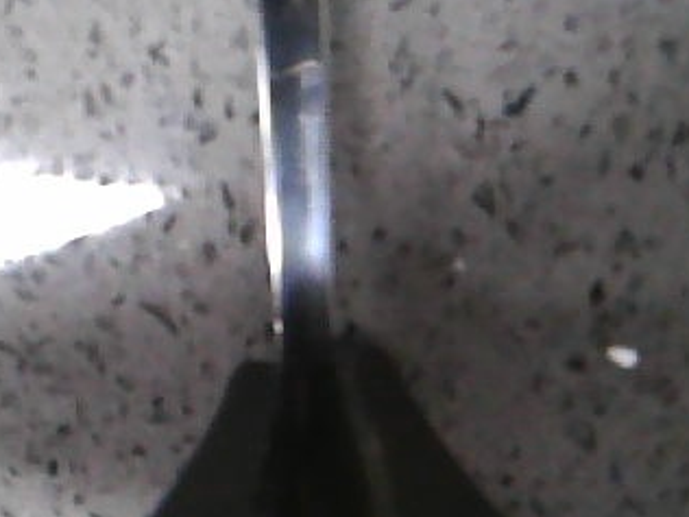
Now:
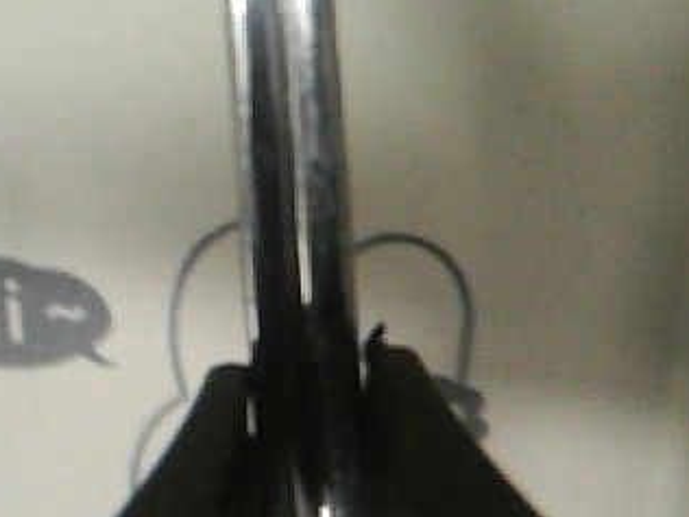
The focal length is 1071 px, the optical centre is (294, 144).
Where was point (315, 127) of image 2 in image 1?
moved
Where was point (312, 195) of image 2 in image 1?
moved
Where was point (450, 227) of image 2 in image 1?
out of view
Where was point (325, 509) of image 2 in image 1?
moved
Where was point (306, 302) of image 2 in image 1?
moved
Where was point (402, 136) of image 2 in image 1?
out of view
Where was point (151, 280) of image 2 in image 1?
out of view
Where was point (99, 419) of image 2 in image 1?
out of view
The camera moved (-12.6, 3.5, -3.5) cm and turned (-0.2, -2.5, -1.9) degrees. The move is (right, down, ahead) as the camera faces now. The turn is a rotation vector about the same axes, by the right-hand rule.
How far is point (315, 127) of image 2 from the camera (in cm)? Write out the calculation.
Same point in image 1: it moved, so can't triangulate
Estimated depth ≈ 10.4 cm
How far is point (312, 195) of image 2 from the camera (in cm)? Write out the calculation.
Same point in image 1: it moved, so can't triangulate
Estimated depth ≈ 10.5 cm
